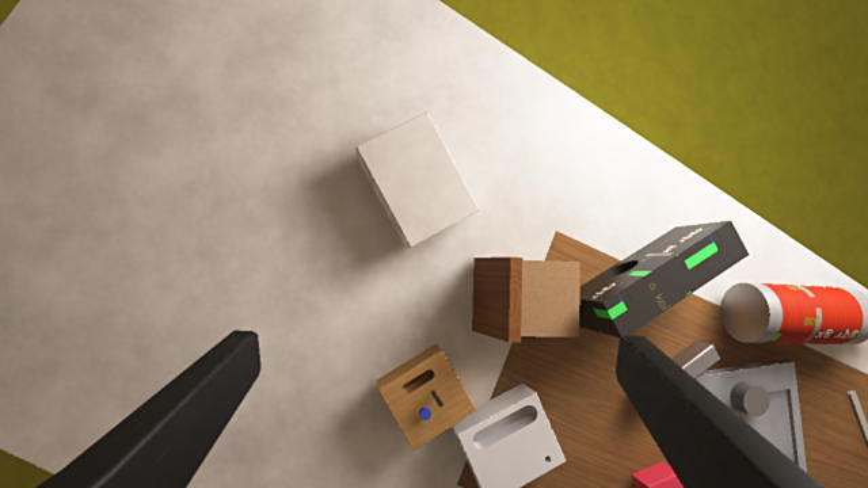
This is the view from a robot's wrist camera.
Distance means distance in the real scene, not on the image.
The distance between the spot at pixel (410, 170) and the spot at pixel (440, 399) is 8 inches.
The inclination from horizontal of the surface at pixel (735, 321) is 90 deg.
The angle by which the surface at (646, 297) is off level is 0 deg.
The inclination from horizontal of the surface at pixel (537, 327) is 0 deg.
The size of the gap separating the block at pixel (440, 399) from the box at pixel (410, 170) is 4 inches.
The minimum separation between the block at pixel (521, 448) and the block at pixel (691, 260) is 4 inches.
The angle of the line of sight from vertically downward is 10 deg.
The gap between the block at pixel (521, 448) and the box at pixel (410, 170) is 7 inches.
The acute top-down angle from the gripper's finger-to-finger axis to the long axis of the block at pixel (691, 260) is 30 deg.
